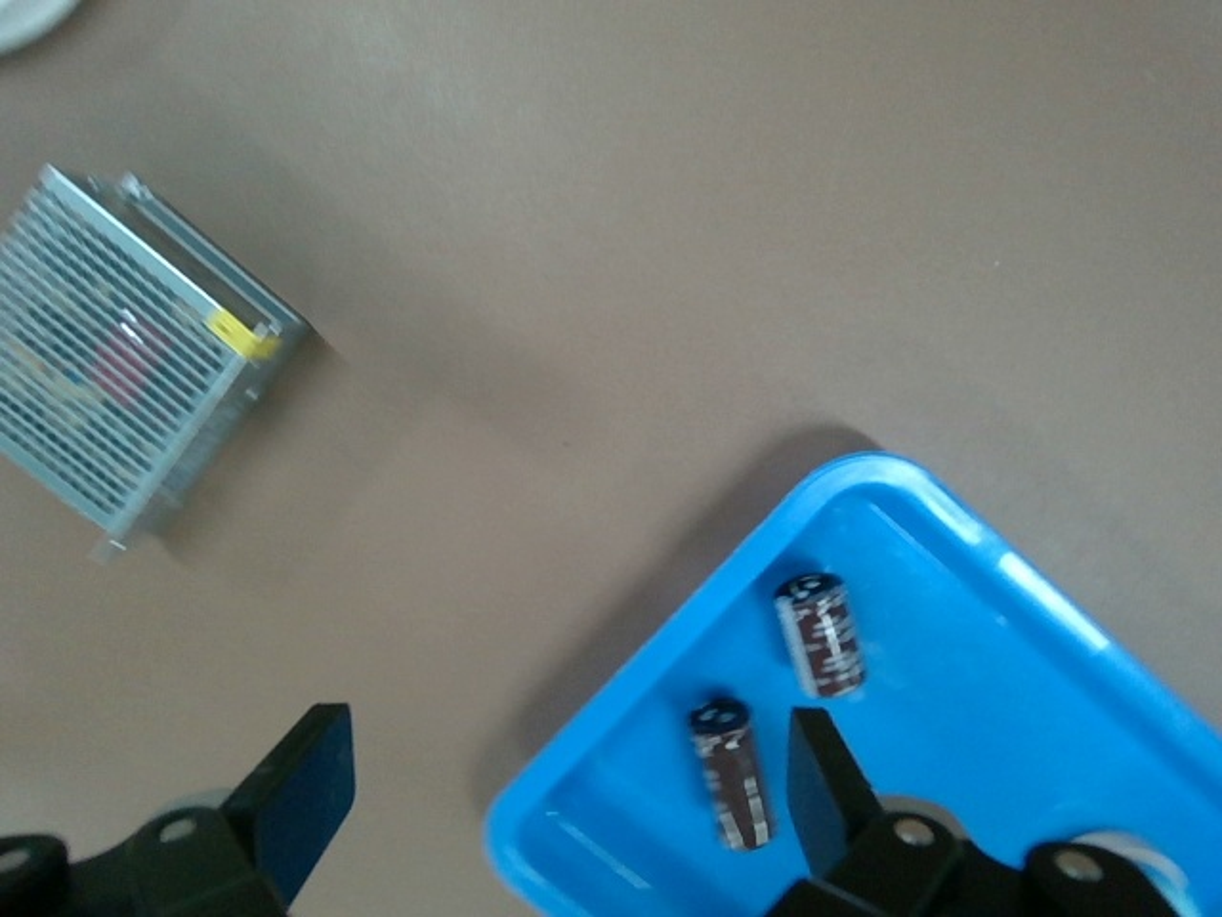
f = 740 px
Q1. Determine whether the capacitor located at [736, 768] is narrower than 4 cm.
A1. yes

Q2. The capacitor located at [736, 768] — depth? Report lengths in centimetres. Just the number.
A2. 32.3

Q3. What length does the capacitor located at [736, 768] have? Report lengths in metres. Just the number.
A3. 0.067

